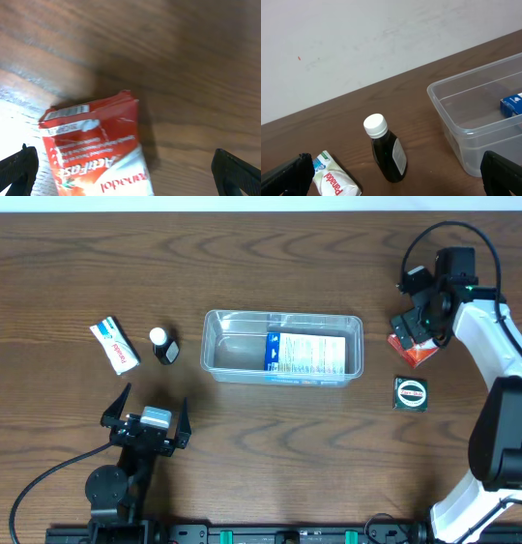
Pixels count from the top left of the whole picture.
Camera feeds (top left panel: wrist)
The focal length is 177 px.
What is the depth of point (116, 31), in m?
0.14
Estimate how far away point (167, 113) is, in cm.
16.5
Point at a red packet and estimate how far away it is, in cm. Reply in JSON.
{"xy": [99, 147], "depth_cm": 12.0}
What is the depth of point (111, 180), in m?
0.13
